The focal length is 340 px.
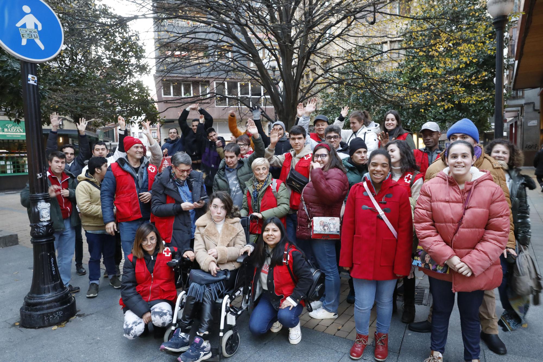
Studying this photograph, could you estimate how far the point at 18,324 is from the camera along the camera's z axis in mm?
3781

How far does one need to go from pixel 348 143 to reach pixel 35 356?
447 cm

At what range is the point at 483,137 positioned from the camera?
2592 cm

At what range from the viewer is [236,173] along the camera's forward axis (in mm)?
4691

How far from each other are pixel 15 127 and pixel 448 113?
22830 millimetres

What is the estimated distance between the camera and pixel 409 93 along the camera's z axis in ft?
27.6

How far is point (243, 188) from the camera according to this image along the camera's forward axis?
463 centimetres

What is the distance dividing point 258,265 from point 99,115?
5.95m

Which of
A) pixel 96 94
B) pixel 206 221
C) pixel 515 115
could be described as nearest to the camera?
pixel 206 221

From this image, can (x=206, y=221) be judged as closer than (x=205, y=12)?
Yes

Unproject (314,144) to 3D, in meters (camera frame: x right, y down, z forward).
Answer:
(0.59, -0.49, 4.71)

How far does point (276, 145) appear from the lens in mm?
5250

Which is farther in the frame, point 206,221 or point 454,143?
point 206,221

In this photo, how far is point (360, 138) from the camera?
14.1 ft

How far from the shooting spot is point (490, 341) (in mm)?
3059

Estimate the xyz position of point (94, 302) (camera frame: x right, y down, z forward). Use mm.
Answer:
(-2233, 1533, 4340)

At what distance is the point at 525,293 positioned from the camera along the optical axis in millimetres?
3182

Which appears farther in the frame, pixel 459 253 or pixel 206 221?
pixel 206 221

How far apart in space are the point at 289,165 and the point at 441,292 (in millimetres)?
2336

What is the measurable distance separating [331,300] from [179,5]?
5.53 metres

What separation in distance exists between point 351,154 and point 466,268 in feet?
6.56

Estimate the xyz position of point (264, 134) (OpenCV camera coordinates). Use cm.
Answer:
(-11, -81, 595)

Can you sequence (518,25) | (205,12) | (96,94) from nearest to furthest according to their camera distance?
(205,12) < (96,94) < (518,25)
